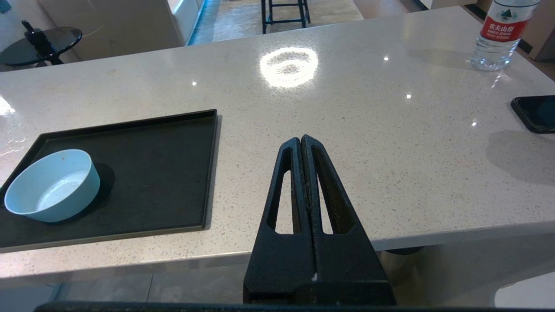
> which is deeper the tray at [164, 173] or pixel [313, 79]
Pixel [313, 79]
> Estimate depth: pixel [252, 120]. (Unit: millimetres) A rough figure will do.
508 mm
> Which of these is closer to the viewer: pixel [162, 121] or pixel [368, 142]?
Pixel [368, 142]
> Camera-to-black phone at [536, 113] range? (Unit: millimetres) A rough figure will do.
427 mm
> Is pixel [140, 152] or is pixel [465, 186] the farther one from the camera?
Pixel [140, 152]
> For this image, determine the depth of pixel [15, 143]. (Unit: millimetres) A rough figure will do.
541 mm
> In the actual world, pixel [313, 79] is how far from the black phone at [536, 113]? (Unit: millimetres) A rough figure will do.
372 mm
